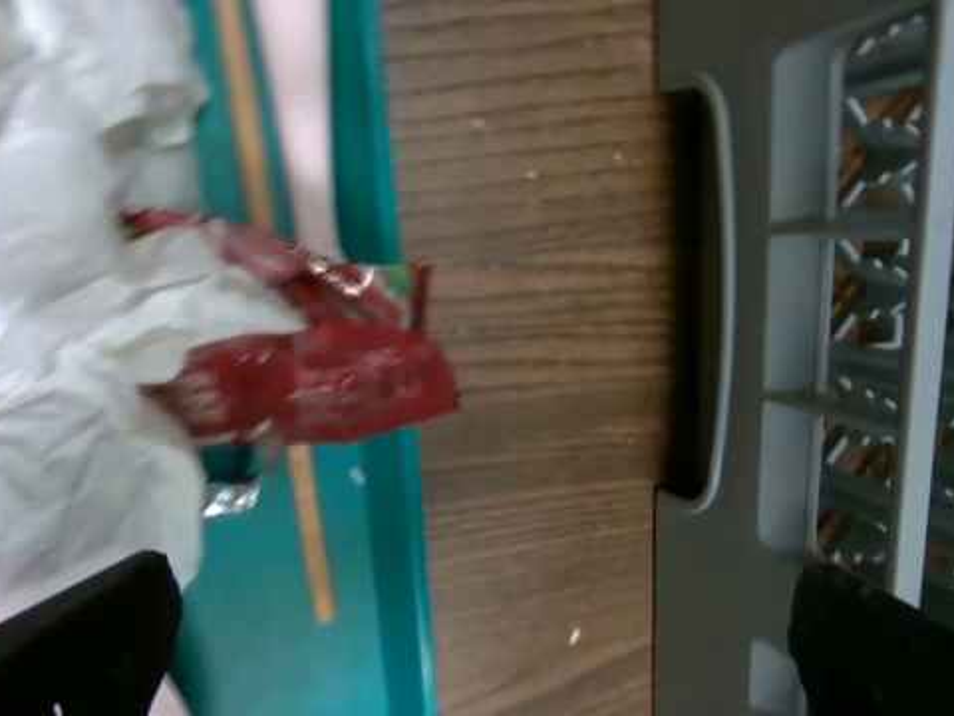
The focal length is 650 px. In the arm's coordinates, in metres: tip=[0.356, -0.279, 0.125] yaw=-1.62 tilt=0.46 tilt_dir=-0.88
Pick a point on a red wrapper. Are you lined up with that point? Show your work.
Red wrapper: pixel (332, 384)
Spot straight below the gripper: (374, 438)
Offset right in the picture ≈ -0.011 m
Offset up in the picture ≈ 0.015 m
Picture right, in the arm's axes = (cos(yaw), sin(yaw)) = (cos(-1.62), sin(-1.62)) = (-0.049, -0.999)
Picture up, in the arm's axes = (-sin(yaw), cos(yaw)) = (0.999, -0.049)
Move = offset right · picture right + offset up · picture up = -0.011 · (-0.049, -0.999) + 0.015 · (0.999, -0.049) = (0.016, 0.010) m
Goal = tip + move = (0.356, -0.279) + (0.016, 0.010) = (0.372, -0.269) m
Length of the move = √(0.016² + 0.010²) = 0.019 m
Lined up (within 0.02 m)? 0.019 < 0.02, so yes
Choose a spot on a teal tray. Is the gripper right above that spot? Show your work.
Teal tray: pixel (267, 663)
Spot straight below the gripper: (374, 438)
Offset right in the picture ≈ -0.030 m
Offset up in the picture ≈ -0.088 m
Picture right, in the arm's axes = (cos(yaw), sin(yaw)) = (cos(-1.62), sin(-1.62)) = (-0.049, -0.999)
Picture up, in the arm's axes = (-sin(yaw), cos(yaw)) = (0.999, -0.049)
Move = offset right · picture right + offset up · picture up = -0.030 · (-0.049, -0.999) + (-0.088) · (0.999, -0.049) = (-0.086, 0.034) m
Goal = tip + move = (0.356, -0.279) + (-0.086, 0.034) = (0.270, -0.245) m
Length of the move = √((-0.086)² + 0.034²) = 0.092 m
Lined up (within 0.02 m)? 0.092 ≥ 0.02, so no
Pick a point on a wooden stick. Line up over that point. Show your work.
Wooden stick: pixel (243, 106)
Spot straight below the gripper: (374, 438)
Offset right in the picture ≈ -0.030 m
Offset up in the picture ≈ 0.091 m
Picture right, in the arm's axes = (cos(yaw), sin(yaw)) = (cos(-1.62), sin(-1.62)) = (-0.049, -0.999)
Picture up, in the arm's axes = (-sin(yaw), cos(yaw)) = (0.999, -0.049)
Move = offset right · picture right + offset up · picture up = -0.030 · (-0.049, -0.999) + 0.091 · (0.999, -0.049) = (0.092, 0.026) m
Goal = tip + move = (0.356, -0.279) + (0.092, 0.026) = (0.448, -0.253) m
Length of the move = √(0.092² + 0.026²) = 0.096 m
Lined up before moving (within 0.02 m)? 0.096 ≥ 0.02, so no
